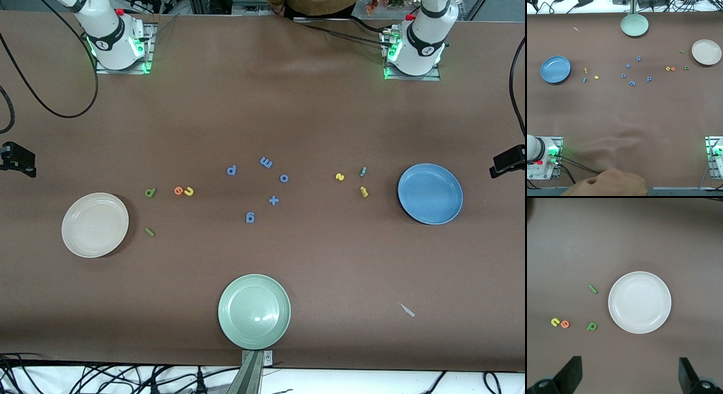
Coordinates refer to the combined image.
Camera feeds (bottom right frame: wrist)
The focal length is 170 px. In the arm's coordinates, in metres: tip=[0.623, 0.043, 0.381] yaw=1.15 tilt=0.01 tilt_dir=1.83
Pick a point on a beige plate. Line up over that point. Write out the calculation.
Beige plate: at (640, 302)
Where the gripper would land: (636, 306)
Error right in the picture: about 0.012 m
Error up in the picture: about 0.015 m
Picture right, in the arm's axes = (cos(yaw), sin(yaw)) = (cos(1.15), sin(1.15)) = (0.408, 0.913)
Picture up, in the arm's axes = (-sin(yaw), cos(yaw)) = (-0.913, 0.408)
Move = error right * picture right + error up * picture up = 0.012 * (0.408, 0.913) + 0.015 * (-0.913, 0.408) = (-0.009, 0.017) m
Goal = tip + move = (0.623, 0.043) + (-0.009, 0.017) = (0.614, 0.060) m
Distance to move = sqrt((-0.009)^2 + 0.017^2) = 0.019 m
Lined up before moving (within 0.02 m)? 0.019 < 0.02, so yes
